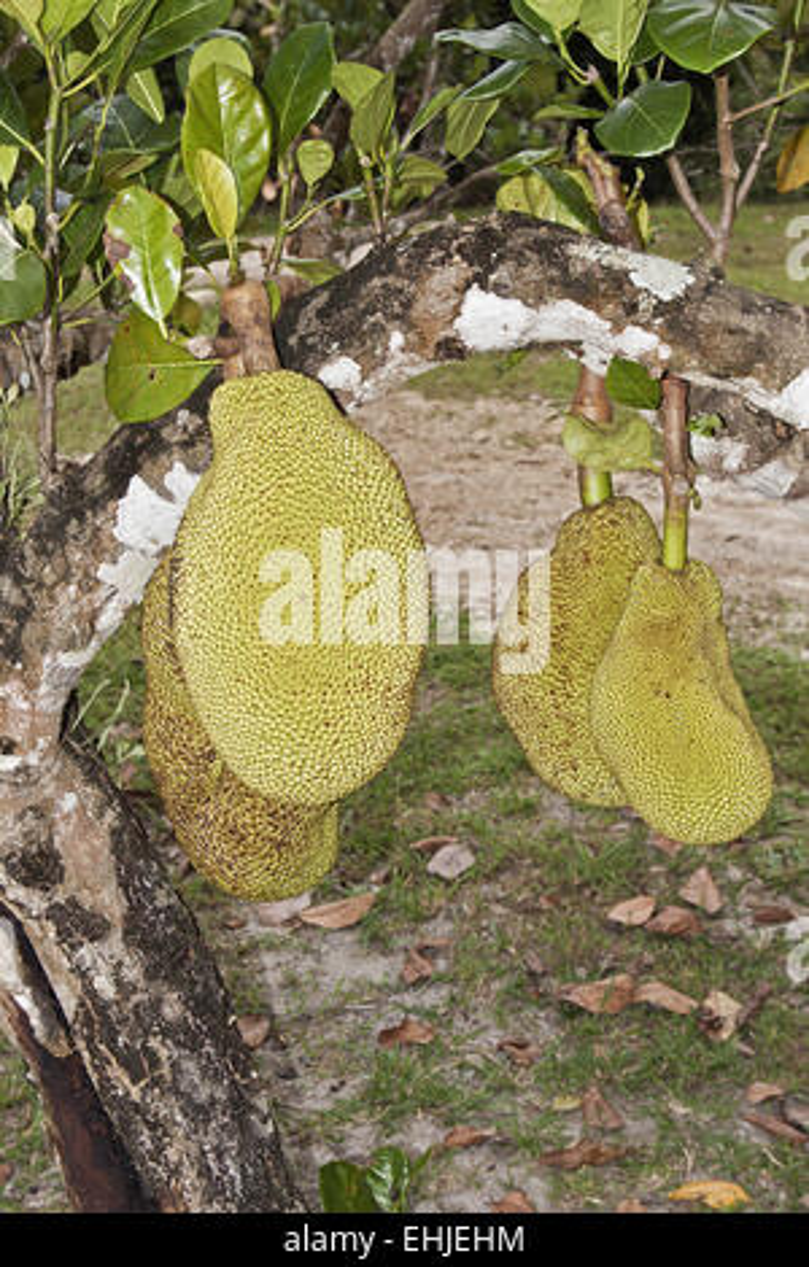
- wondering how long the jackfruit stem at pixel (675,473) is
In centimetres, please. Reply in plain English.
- Physically, the jackfruit stem at pixel (675,473) is about 19 centimetres in length.
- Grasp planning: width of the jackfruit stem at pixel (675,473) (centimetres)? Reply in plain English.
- The real width of the jackfruit stem at pixel (675,473) is roughly 3 centimetres.
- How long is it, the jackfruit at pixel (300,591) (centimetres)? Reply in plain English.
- The span of the jackfruit at pixel (300,591) along its longest direction is 38 centimetres.
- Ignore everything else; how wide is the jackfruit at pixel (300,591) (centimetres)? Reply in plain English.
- The estimated width of the jackfruit at pixel (300,591) is 22 centimetres.
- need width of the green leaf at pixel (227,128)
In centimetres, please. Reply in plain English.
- The green leaf at pixel (227,128) measures 8 centimetres across.
